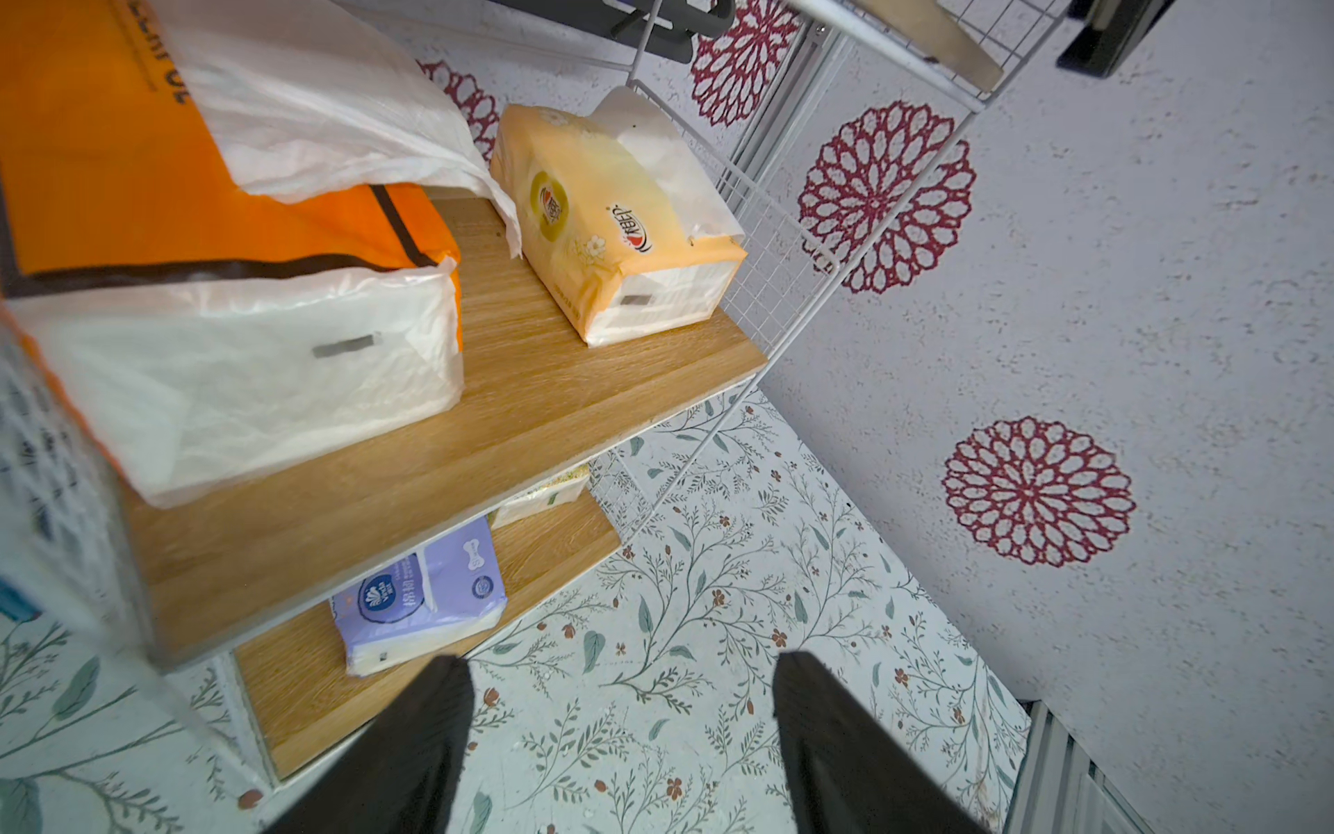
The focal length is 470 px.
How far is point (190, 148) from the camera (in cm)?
10.9
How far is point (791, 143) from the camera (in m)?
0.659
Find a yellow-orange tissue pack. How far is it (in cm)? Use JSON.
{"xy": [636, 279], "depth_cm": 21.5}
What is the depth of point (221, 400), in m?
0.117
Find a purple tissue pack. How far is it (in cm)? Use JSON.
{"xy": [433, 598], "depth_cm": 31.0}
